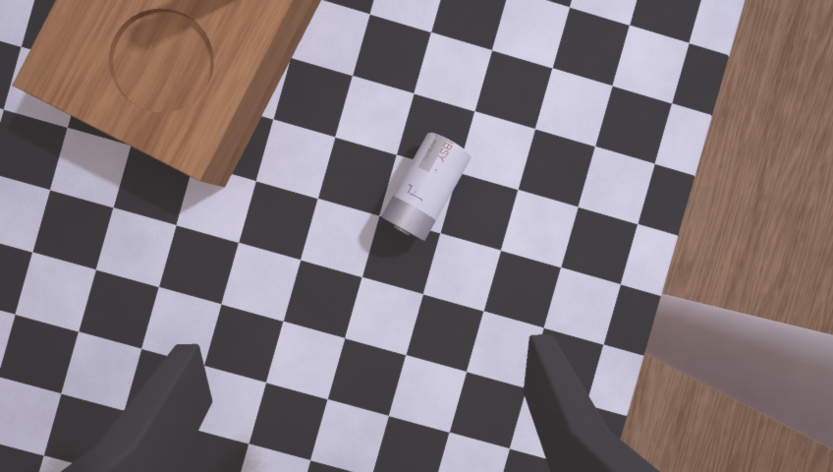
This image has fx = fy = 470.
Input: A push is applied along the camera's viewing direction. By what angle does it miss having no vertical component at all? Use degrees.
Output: 88°
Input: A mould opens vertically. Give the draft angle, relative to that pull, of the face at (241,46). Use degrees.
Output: 90°
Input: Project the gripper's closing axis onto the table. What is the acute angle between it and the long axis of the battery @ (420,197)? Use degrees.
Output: 60°
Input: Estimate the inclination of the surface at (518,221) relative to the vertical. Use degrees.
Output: 90°
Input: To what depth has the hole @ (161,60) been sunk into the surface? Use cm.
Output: 0.4 centimetres
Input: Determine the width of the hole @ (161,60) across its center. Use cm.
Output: 4.9 centimetres
